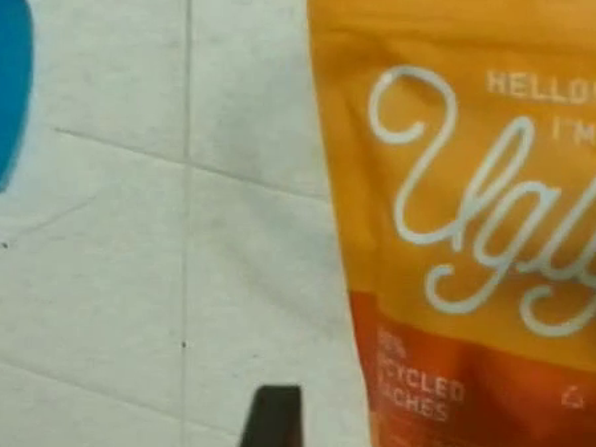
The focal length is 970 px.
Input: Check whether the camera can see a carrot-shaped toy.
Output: No.
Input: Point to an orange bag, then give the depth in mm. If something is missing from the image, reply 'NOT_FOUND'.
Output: [556, 196], 249 millimetres
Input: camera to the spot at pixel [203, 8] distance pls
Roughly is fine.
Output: 295 millimetres.
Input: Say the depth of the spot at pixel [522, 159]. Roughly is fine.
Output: 256 millimetres.
